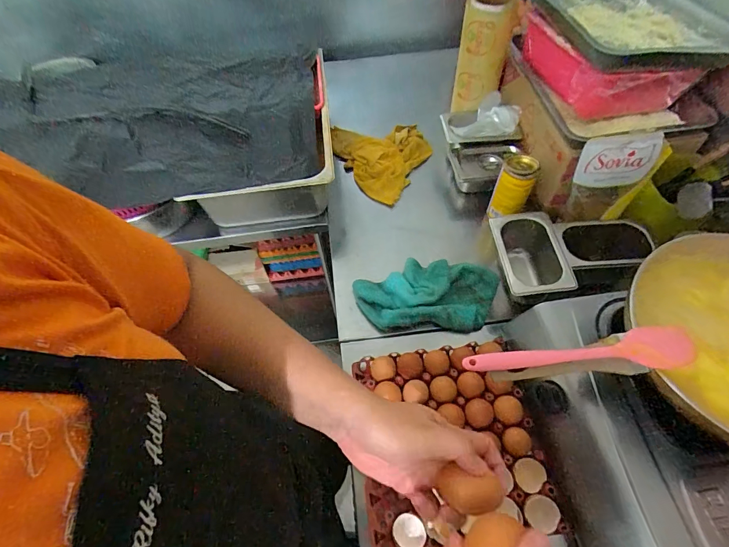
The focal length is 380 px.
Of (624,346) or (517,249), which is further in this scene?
(517,249)

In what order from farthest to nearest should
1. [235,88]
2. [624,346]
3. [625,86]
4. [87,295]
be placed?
1. [235,88]
2. [625,86]
3. [624,346]
4. [87,295]

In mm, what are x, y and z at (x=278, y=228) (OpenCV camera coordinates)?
(-201, -106, 896)

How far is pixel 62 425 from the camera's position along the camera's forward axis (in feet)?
0.597

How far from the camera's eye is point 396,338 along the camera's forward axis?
0.735 m

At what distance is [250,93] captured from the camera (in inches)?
37.58

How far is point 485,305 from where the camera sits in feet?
2.456

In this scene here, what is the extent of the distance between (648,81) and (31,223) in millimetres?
869

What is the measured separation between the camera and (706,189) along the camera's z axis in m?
0.598

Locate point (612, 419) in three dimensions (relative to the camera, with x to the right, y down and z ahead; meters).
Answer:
(0.354, 0.209, 0.548)

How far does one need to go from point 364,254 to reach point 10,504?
0.743m

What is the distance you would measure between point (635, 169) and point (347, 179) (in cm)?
59.0

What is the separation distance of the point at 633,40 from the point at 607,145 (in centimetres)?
25.7

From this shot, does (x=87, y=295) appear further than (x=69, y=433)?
Yes

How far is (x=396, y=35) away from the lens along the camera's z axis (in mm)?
1204

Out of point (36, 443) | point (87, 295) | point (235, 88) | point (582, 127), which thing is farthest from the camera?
point (235, 88)

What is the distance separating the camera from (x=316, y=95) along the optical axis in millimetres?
962

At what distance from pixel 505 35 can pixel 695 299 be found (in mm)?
629

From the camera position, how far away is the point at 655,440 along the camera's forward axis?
0.519 m

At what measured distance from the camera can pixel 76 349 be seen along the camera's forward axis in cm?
21.2

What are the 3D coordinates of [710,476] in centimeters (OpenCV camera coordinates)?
(43.4, 25.4, 48.2)

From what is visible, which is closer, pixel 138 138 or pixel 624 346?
pixel 624 346

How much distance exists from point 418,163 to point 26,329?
0.859 metres
